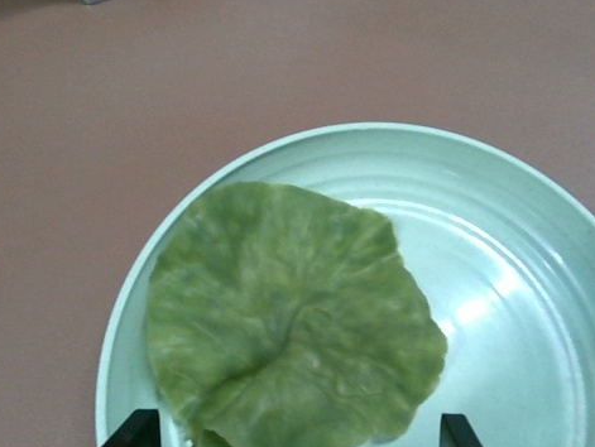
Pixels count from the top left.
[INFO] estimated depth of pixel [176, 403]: 0.17 metres.
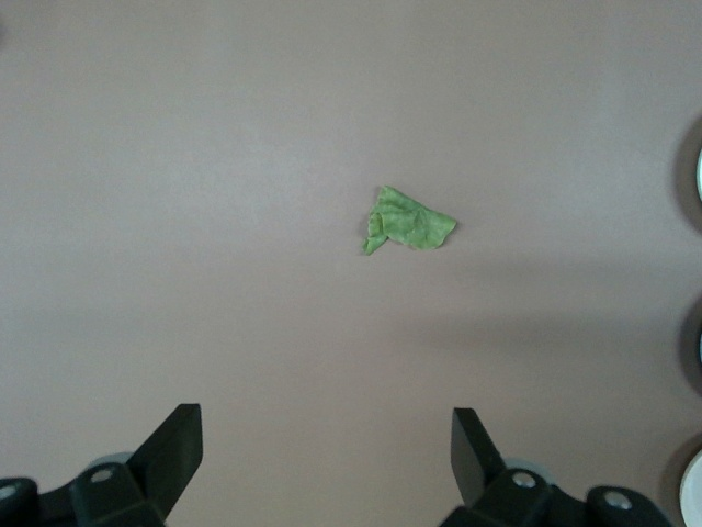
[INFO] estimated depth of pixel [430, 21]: 0.55 metres.
